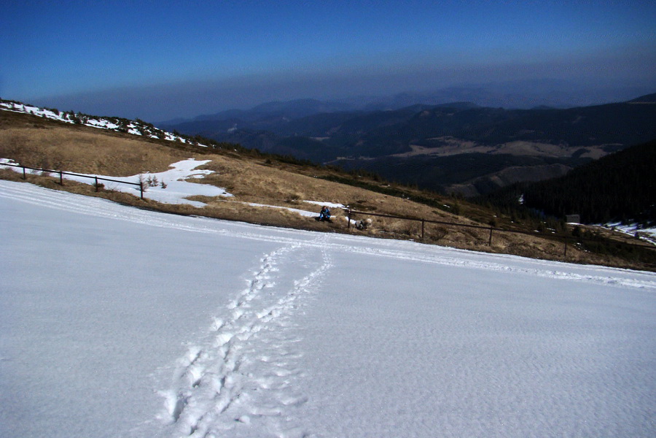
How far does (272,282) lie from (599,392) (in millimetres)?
5214

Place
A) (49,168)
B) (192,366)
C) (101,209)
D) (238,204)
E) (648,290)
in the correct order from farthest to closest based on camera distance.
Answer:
(49,168), (238,204), (101,209), (648,290), (192,366)

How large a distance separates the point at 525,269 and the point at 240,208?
13007 millimetres

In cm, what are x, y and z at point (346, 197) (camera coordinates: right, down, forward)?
(124, -144, 2673)

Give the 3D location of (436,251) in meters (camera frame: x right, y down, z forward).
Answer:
(4.07, 1.22, 15.00)

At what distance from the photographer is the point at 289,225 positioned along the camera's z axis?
1775 centimetres

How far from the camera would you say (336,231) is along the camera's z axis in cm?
1773

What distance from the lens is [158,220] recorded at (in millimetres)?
15156

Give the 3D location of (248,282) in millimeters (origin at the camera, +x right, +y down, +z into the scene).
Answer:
(-1475, 1179, 7383)

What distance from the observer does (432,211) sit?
2652 centimetres

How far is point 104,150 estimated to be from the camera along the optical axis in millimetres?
28219

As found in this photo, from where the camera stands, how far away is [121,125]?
142ft

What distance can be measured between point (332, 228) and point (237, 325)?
1316 centimetres

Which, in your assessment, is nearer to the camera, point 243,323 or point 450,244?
point 243,323

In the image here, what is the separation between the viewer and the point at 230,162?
30.2 metres

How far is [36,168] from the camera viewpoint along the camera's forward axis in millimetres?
21484

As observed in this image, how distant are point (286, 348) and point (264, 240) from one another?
8.83 metres

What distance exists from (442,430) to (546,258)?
15703mm

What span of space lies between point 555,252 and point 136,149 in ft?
92.9

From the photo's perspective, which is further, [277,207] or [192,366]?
[277,207]

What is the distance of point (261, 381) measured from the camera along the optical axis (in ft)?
12.9

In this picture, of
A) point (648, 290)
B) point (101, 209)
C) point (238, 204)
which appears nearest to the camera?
point (648, 290)

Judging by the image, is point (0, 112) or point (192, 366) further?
point (0, 112)
